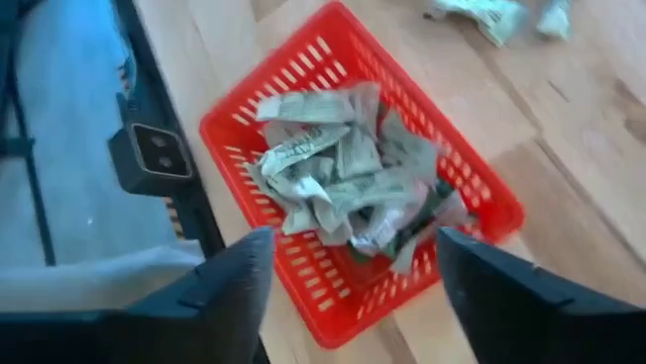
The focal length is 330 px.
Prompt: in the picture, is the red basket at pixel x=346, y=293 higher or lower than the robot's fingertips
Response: The red basket at pixel x=346, y=293 is lower in the picture.

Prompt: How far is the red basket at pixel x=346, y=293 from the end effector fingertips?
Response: The red basket at pixel x=346, y=293 lies roughly 104 millimetres from the fingertips.

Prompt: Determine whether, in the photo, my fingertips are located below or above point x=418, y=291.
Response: In the photo, the fingertips are above point x=418, y=291.

